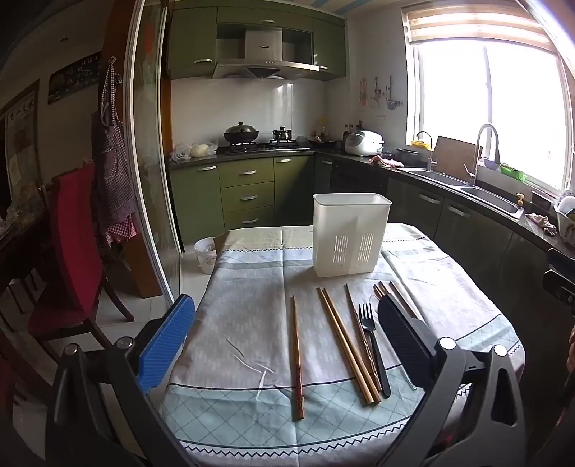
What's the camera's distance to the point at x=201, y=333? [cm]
31.0 cm
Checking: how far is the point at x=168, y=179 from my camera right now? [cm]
154.0 cm
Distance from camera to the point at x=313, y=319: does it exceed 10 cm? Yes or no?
yes
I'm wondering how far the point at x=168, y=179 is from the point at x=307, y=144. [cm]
140.0 cm
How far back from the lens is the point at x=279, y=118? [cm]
215.6 cm
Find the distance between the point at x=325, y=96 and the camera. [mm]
2213 mm
